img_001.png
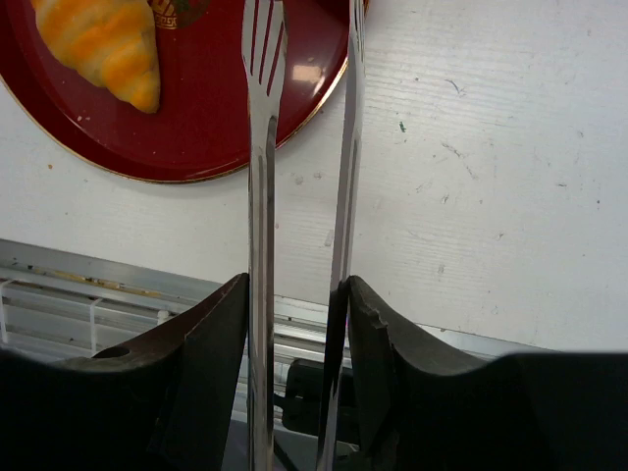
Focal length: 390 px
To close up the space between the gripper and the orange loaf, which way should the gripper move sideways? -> Left.
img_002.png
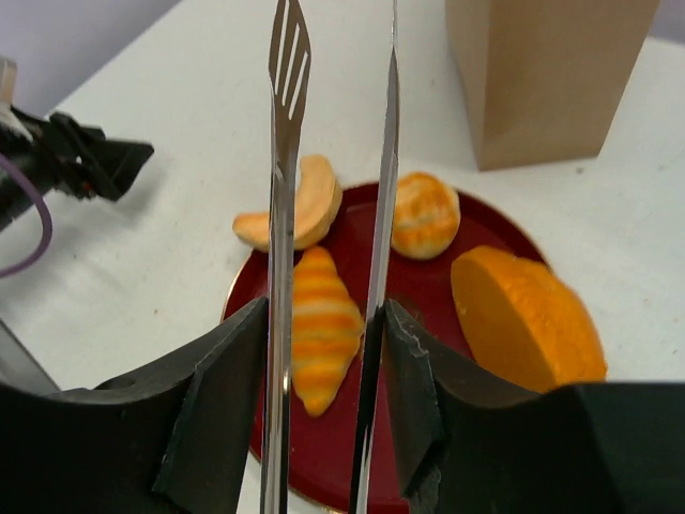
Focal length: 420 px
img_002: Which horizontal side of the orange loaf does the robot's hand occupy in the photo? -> Left.
